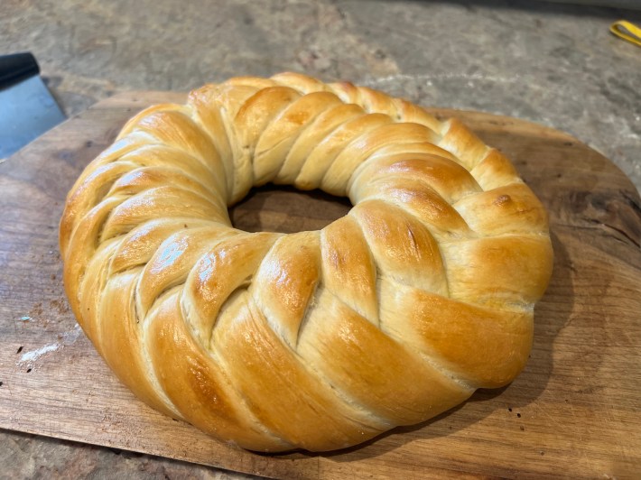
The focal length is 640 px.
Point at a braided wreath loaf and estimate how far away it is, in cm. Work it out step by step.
Location: (305, 290)
Endpoints: (63, 250), (547, 279)
Size in the image = sqrt((547 - 63)^2 + (279 - 250)^2) = 485 px
True size: about 30.0 cm
Distance from the camera = focal length * true size / size in the image = 640 * 30.0 / 485 = 39.6 cm
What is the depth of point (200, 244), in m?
0.404
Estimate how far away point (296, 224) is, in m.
0.525
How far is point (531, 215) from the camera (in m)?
0.435
